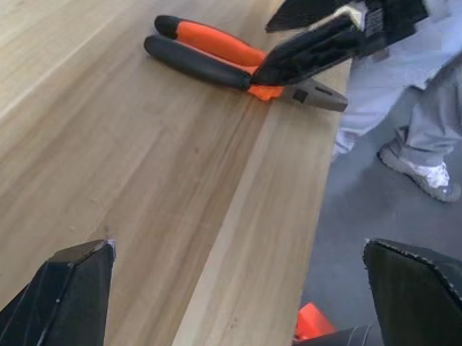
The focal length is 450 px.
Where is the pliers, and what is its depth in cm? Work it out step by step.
Pixel: (202, 51)
Edges: (147, 52), (337, 63)
Size in the image = sqrt((337 - 147)^2 + (63 - 52)^2) = 190 px
True size: about 13.0 cm
Depth = focal length * true size / size in the image = 450 * 13.0 / 190 = 30.8 cm
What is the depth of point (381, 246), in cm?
10.1
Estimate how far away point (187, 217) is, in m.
0.25
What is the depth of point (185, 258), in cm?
23.1
